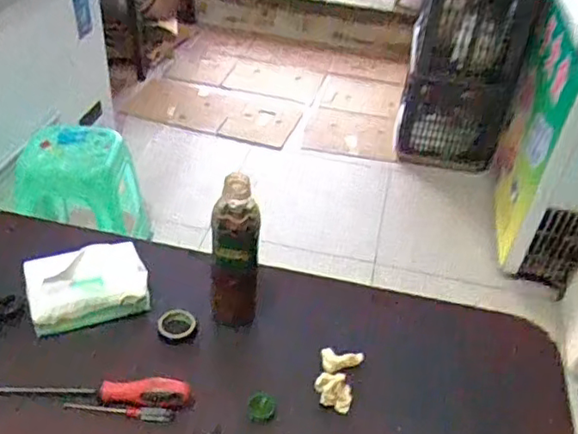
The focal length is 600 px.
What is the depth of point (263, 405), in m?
0.679
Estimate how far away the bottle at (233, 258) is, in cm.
75.4
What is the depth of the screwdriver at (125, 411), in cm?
67.8
